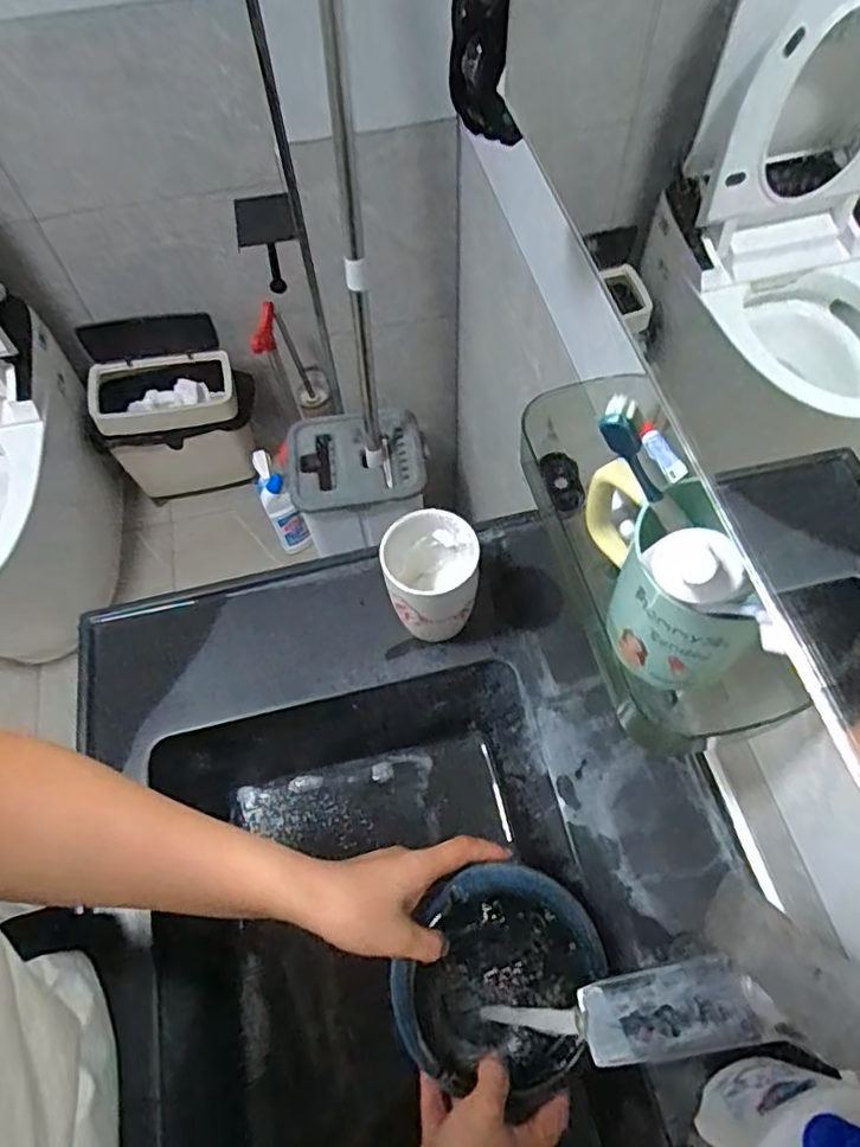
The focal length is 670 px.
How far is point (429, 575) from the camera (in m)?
0.508
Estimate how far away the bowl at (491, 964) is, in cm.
43.6
